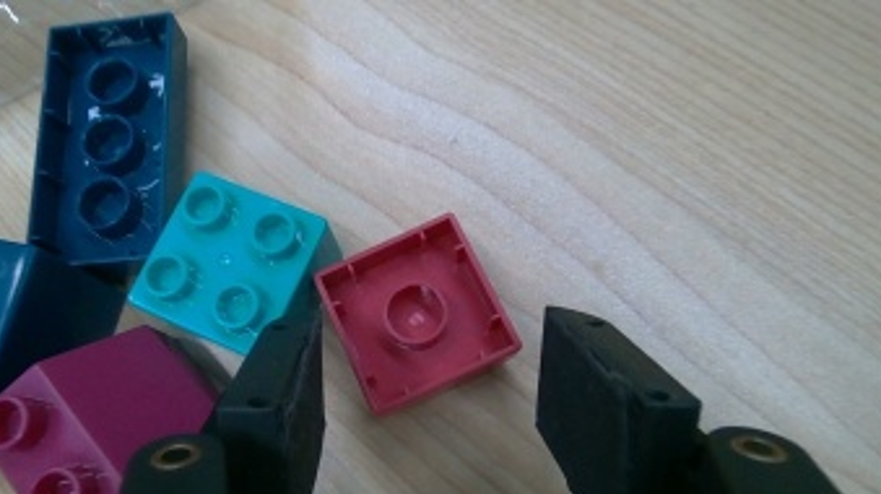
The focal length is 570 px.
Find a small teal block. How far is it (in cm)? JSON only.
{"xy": [242, 248], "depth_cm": 11.3}
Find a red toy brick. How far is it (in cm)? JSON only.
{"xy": [422, 326], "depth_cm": 11.5}
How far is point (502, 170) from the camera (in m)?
0.132
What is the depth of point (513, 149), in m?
0.133
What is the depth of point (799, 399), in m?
0.114
